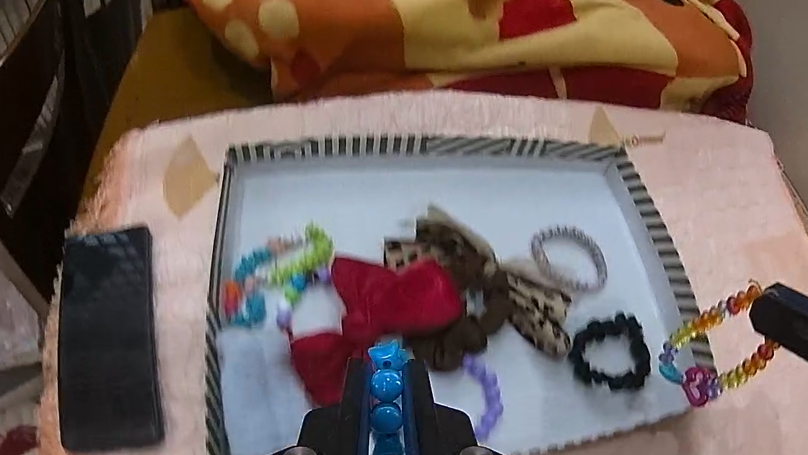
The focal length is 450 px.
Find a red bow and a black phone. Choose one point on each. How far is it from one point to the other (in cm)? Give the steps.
Red bow: pixel (386, 302), depth ≈ 26.0 cm
Black phone: pixel (109, 383), depth ≈ 23.9 cm
Offset in the image plane ≈ 18.5 cm
Depth offset = 26.0 - 23.9 = 2.1 cm
Distance = √(offset in the image plane² + depth offset²) = √(18.5² + 2.1²) = 18.6 cm
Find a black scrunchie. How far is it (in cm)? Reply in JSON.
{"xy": [622, 325], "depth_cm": 28.5}
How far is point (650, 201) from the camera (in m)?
0.315
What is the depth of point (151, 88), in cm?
40.0
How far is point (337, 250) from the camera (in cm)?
30.7
